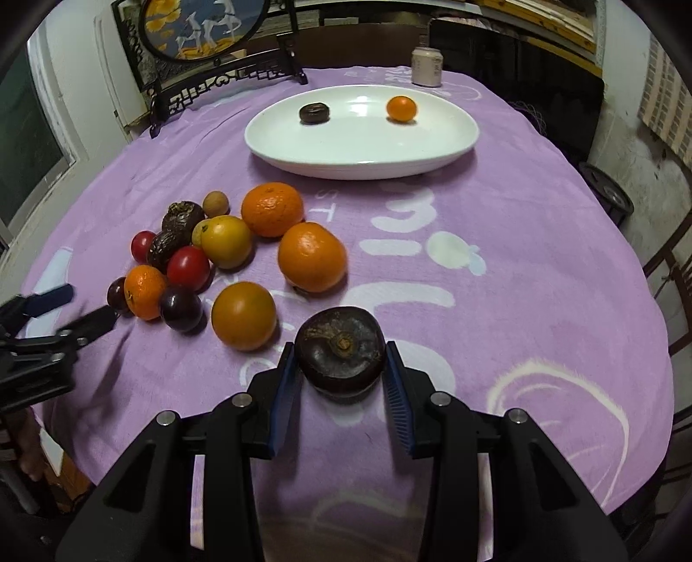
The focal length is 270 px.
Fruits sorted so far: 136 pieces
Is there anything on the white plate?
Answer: Yes, two small items.
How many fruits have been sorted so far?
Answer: 136 pieces
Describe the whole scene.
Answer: A table covered with a purple cloth holds a cluster of orange, red, yellow and dark fruit on the left and a white oval plate with two small items toward the back. A black gripper is at a dark round fruit in front, and part of another gripper shows at the left edge. Behind the plate are a pale can and a round picture on an ornate black stand.
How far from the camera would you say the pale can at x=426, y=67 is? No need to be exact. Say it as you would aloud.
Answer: Thirty-eight centimetres
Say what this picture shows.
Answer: A black gripper reaches toward a dark round fruit on a purple-covered table, with more fruit and a white plate nearby.
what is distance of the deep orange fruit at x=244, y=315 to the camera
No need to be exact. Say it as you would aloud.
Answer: Twelve centimetres
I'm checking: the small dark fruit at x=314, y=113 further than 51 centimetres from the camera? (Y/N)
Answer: N
